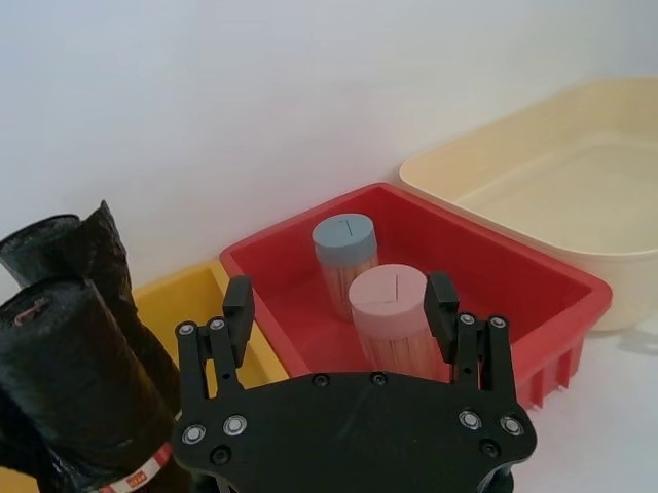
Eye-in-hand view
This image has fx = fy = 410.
The range from the camera to the garbage bag seen at (77, 381) is 0.16 meters.
From the camera's viewpoint, the closer of the spot at pixel (454, 24) and the plain black roll seen at (62, 241) is the plain black roll seen at (62, 241).
A straight line from the garbage bag seen at (77, 381) to the plain black roll seen at (62, 241) would be 0.10 meters long.
The nearer to the camera, of the spot at pixel (241, 110) and the spot at pixel (574, 297), is the spot at pixel (574, 297).
From where the picture was taken, the spot at pixel (158, 88) is about 0.31 meters away.
The camera sees the spot at pixel (538, 83) at a depth of 0.48 meters.
Along the camera's viewing axis, the spot at pixel (152, 200) is 0.34 meters out.
The camera is separated from the spot at pixel (497, 343) by 0.14 meters.
